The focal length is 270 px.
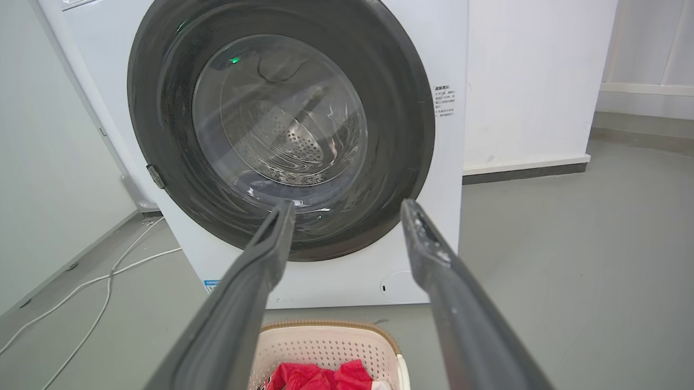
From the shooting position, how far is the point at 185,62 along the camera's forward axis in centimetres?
39.6

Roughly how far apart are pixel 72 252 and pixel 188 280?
54.3 centimetres

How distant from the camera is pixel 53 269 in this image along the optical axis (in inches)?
36.68

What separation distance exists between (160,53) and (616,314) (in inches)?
40.10

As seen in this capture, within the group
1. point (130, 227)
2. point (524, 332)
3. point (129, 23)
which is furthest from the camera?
point (130, 227)

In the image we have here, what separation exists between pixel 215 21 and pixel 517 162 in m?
1.120

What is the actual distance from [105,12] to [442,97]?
52.9 centimetres

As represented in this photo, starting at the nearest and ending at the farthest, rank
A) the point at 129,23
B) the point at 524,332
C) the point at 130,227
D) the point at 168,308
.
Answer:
the point at 129,23
the point at 524,332
the point at 168,308
the point at 130,227

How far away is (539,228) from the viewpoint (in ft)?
2.822

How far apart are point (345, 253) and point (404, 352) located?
275 millimetres

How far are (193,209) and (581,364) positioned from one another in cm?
81.4

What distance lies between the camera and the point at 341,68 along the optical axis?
38.2cm

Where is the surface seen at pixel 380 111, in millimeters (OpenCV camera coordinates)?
(48, -123, 397)

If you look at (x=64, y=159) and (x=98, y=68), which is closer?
(x=98, y=68)

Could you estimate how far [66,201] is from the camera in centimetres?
99.6

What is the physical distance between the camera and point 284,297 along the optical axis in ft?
2.250

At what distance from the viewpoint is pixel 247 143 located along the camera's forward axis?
0.509 metres

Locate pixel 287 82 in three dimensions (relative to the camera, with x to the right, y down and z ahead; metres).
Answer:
(-0.098, -0.187, 0.442)

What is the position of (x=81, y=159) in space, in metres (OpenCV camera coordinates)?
(-1.099, -0.147, 1.062)

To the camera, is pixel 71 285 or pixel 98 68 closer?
pixel 98 68

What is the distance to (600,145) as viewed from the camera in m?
1.243

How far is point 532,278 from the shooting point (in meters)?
0.708

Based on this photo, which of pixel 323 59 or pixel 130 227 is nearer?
pixel 323 59
